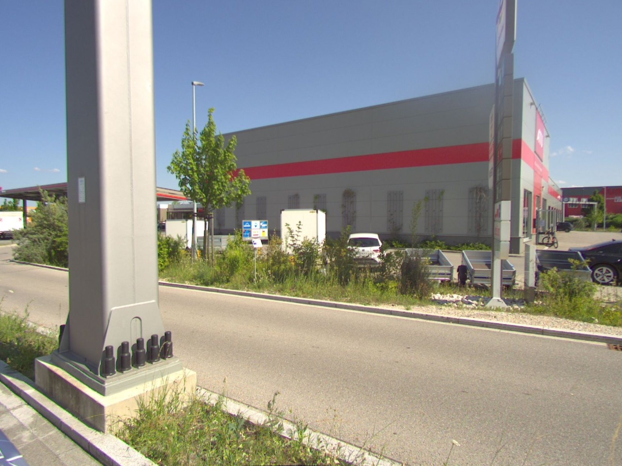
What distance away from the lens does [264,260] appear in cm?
1218

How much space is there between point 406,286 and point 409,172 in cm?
1693

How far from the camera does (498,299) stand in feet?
28.5

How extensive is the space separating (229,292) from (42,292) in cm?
534

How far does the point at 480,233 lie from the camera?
72.3ft

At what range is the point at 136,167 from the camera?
3.19 m

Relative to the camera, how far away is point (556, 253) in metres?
11.8

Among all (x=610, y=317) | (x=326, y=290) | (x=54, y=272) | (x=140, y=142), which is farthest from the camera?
(x=54, y=272)

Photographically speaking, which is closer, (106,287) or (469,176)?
(106,287)

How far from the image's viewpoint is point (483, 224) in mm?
21986

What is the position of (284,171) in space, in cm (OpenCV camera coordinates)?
(-206, -466, 2981)

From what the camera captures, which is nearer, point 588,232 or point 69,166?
point 69,166

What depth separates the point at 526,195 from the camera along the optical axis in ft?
77.4

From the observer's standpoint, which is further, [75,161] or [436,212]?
[436,212]

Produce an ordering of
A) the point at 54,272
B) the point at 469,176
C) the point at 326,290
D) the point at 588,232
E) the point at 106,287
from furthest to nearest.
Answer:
the point at 588,232, the point at 469,176, the point at 54,272, the point at 106,287, the point at 326,290

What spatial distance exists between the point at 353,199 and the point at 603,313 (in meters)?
20.4

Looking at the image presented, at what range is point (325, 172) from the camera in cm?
2772

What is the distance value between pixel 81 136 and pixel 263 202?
28.0 m

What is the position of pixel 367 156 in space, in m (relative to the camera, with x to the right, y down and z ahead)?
(3.72, -4.92, 25.84)

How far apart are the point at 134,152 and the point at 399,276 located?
7069 millimetres

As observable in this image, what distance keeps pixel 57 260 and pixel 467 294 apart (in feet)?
63.0

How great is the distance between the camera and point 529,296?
9.70 metres

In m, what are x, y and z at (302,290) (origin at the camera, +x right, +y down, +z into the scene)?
(-0.20, 1.29, 8.99)
